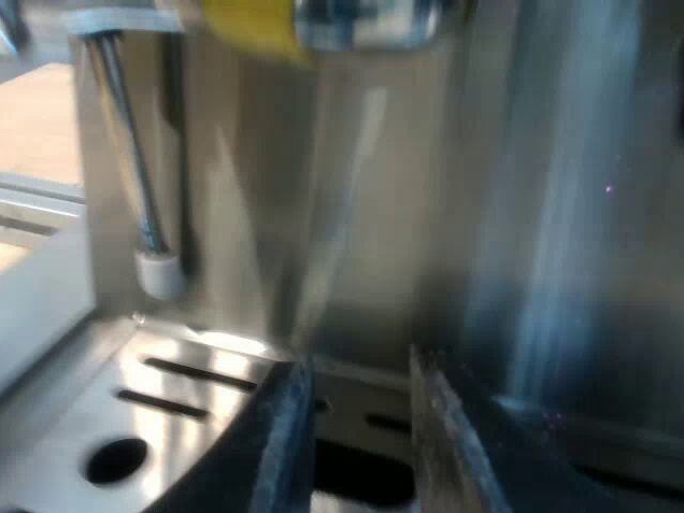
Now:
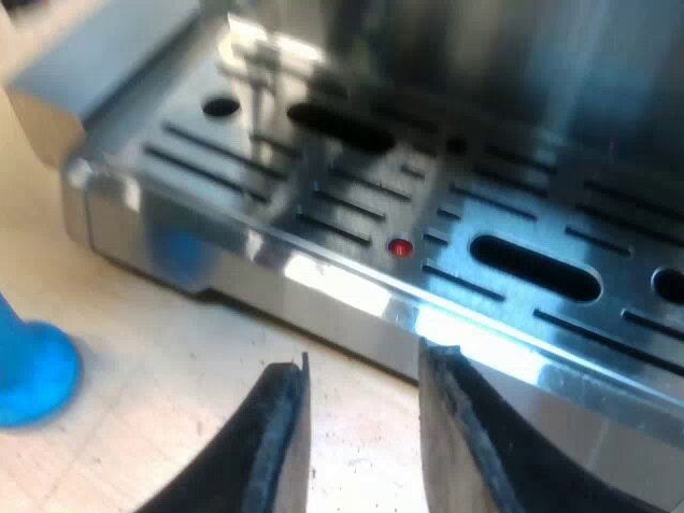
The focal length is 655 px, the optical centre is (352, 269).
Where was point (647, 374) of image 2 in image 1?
out of view
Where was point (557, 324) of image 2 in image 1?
out of view
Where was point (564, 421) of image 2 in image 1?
out of view
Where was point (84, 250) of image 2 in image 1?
out of view
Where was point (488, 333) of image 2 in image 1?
out of view
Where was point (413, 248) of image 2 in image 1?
out of view
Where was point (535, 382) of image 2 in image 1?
out of view
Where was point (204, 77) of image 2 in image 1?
[91, 413]
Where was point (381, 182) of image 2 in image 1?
out of view
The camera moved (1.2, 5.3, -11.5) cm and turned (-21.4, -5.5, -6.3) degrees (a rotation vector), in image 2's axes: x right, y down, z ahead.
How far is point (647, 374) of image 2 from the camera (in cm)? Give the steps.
Same point in image 1: out of view, so can't triangulate
Depth ≈ 24.9 cm
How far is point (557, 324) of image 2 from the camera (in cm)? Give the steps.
Same point in image 1: out of view, so can't triangulate
Depth ≈ 26.5 cm
